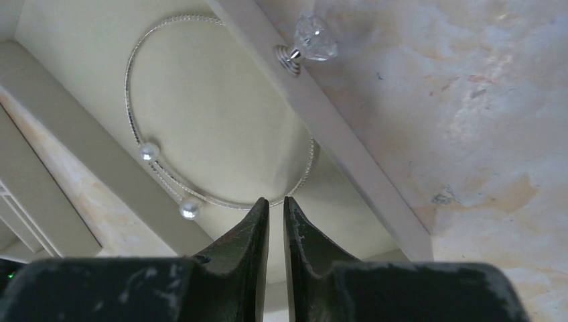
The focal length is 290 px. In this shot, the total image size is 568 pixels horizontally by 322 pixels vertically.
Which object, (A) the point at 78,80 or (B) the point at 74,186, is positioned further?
(B) the point at 74,186

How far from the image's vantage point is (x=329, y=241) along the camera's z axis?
9.1 cm

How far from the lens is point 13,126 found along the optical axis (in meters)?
0.217

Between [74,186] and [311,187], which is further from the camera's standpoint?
[74,186]

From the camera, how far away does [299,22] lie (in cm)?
10.9

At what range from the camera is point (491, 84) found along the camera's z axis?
10.4cm

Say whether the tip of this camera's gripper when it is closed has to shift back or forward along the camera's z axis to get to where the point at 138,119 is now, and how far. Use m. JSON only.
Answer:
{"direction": "forward", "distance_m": 0.020}

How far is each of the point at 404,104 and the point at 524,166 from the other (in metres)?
0.053

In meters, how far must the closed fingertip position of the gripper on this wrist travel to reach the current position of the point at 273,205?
0.015

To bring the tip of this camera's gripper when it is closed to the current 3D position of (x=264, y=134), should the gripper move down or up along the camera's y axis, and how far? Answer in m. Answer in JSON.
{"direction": "up", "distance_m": 0.035}

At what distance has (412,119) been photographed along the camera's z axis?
11.9 cm

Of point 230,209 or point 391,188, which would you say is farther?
point 230,209

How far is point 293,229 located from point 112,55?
0.437 feet

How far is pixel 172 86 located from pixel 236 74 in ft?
0.126

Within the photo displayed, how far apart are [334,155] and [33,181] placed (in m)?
0.249

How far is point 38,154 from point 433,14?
0.284 metres

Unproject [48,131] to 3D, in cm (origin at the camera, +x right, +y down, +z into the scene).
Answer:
(-13.2, -1.7, 16.0)

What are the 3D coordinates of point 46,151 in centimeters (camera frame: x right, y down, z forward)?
(-18.6, -0.9, 22.4)

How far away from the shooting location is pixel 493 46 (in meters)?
0.098

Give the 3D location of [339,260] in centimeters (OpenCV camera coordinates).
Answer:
(1.4, 2.5, 7.3)

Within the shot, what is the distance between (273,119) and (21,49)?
6.14 inches

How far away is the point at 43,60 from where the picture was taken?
0.553 ft

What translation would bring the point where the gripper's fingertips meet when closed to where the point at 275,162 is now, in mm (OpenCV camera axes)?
(-1, -21, 3)

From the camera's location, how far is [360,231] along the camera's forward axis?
0.157m

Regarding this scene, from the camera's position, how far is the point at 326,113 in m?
0.119

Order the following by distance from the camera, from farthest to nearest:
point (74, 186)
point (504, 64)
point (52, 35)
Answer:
point (74, 186)
point (52, 35)
point (504, 64)

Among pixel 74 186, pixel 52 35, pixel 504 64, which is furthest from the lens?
pixel 74 186
